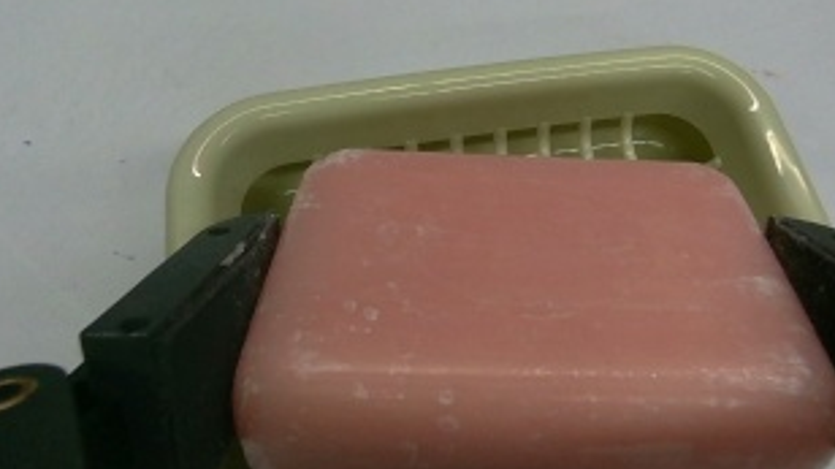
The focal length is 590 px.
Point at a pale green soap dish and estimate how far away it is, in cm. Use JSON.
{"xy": [646, 104], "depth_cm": 12.9}
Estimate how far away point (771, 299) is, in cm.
7.4
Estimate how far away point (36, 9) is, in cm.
16.1
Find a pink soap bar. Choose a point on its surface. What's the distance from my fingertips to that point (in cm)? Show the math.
Where the fingertips would meet: at (511, 250), depth ≈ 11.4 cm
Pink soap bar: at (535, 337), depth ≈ 6.9 cm
Ahead = object depth − fingertip depth = 6.9 − 11.4 = -4.5 cm
Right of the fingertips ≈ -0.1 cm
Down from the fingertips ≈ 0.7 cm
Straight-line distance = √(ahead² + right² + down²) = √((-4.5)² + (-0.1)² + 0.7²) = 4.6 cm
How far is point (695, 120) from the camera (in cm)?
13.0
